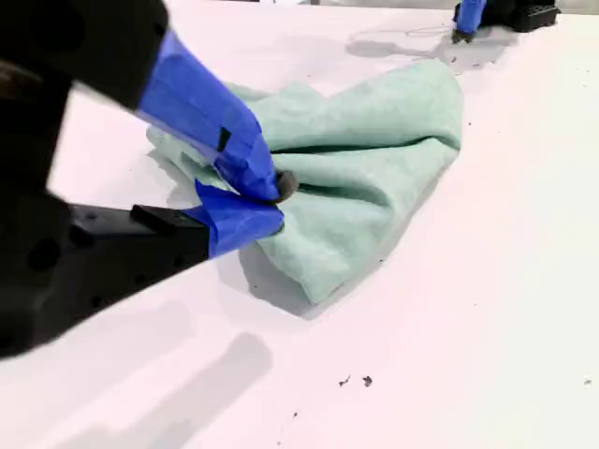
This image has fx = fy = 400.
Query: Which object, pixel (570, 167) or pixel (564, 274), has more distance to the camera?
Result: Pixel (570, 167).
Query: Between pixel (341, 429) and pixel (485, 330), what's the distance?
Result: About 6.4 cm, straight-line.
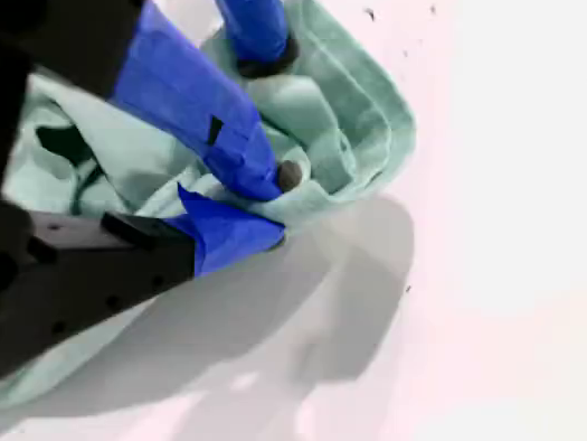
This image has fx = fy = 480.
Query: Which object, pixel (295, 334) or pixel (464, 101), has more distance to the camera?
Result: Pixel (464, 101).
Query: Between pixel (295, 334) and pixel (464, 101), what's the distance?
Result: About 13.5 cm, straight-line.
